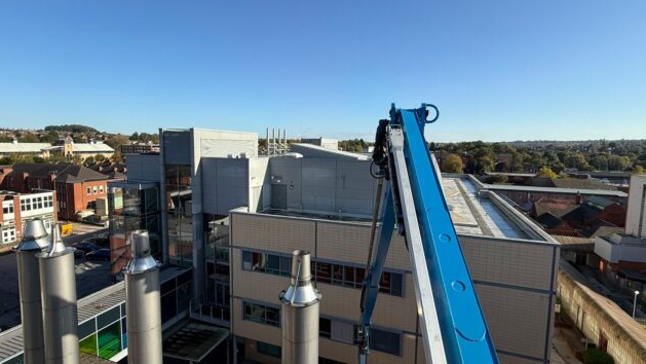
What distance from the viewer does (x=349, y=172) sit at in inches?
864

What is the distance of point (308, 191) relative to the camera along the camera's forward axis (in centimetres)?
2323

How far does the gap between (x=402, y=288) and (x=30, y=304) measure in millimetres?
13374

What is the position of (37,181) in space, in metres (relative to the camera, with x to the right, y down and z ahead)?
(-42.63, -0.10, 53.87)

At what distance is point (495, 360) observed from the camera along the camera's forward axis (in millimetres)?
4083

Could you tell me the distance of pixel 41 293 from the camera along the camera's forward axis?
22.0 feet

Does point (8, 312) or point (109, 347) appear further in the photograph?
point (8, 312)

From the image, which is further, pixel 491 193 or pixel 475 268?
pixel 491 193

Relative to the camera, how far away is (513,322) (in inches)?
580

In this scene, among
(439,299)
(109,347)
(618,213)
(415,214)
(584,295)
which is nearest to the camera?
(439,299)

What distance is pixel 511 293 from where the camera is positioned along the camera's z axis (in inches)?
575

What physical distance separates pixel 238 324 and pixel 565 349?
20415mm

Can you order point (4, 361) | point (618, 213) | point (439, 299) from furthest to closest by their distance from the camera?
point (618, 213) > point (4, 361) > point (439, 299)

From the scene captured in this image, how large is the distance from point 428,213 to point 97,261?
126 feet

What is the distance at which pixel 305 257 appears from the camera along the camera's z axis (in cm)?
523

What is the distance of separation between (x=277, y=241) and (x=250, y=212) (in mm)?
2658

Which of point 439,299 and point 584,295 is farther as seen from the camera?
point 584,295

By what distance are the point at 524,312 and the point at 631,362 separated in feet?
30.2

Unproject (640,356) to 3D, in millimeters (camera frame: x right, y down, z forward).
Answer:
(15431, 8456, 17416)

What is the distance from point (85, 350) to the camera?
16.4m

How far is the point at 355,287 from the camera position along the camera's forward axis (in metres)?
17.5

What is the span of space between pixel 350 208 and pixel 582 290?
17678mm

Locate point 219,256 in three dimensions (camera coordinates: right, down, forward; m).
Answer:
(-6.42, 4.60, 22.32)
